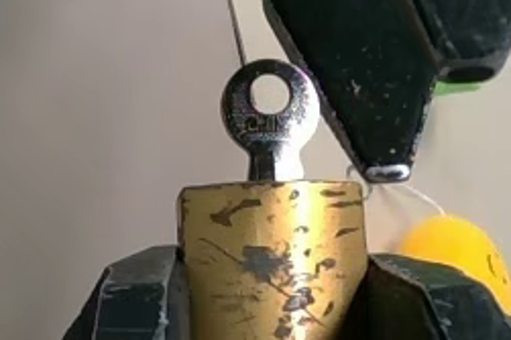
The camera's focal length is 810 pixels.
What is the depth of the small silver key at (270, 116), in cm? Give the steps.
Physical size ≈ 1.6 cm
Opposite edges: (270, 60), (270, 180)
Size in pixels = 180 − 60 = 120 px
Depth = focal length × physical size ÷ size in pixels = 810 × 1.6 ÷ 120 = 10.8 cm
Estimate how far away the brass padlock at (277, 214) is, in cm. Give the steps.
Physical size ≈ 2.4 cm
Opposite edges: (180, 221), (363, 208)
Size in pixels = √((363 − 180)² + (221 − 208)²) = 183 px
Depth = focal length × physical size ÷ size in pixels = 810 × 2.4 ÷ 183 = 10.6 cm
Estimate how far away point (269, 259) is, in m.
0.102
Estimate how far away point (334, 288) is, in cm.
10.3
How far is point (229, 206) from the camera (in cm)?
10.4
